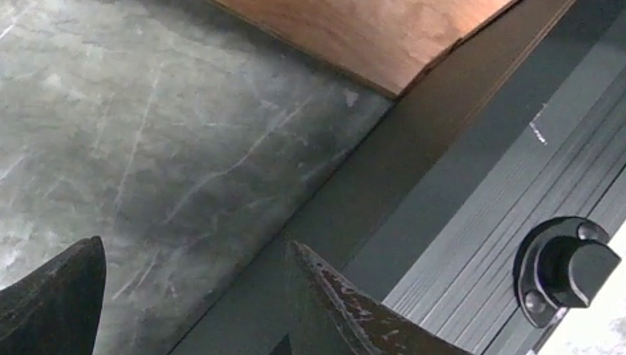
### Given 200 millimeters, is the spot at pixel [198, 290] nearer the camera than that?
No.

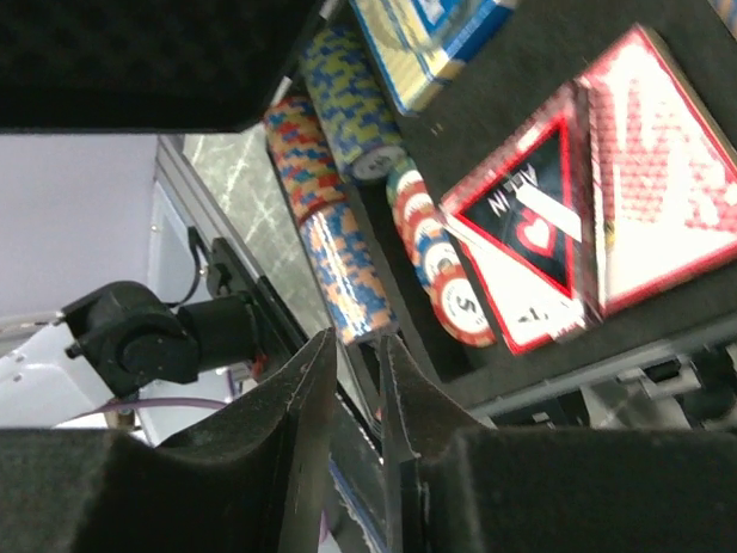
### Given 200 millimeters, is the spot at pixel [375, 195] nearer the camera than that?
No.

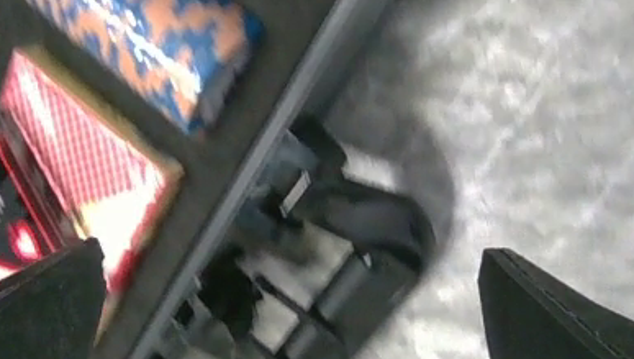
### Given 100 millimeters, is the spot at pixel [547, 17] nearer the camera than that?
No.

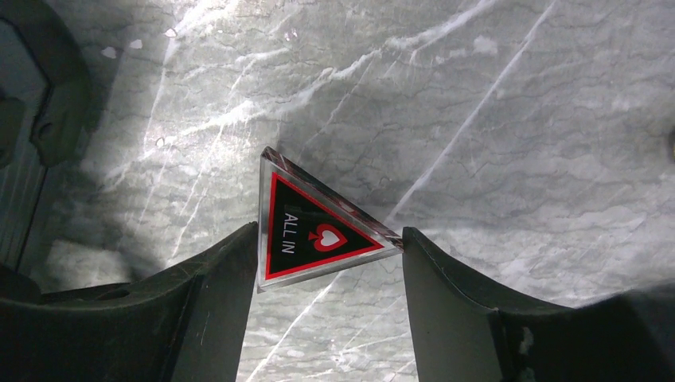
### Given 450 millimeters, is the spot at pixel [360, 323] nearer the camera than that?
Yes.

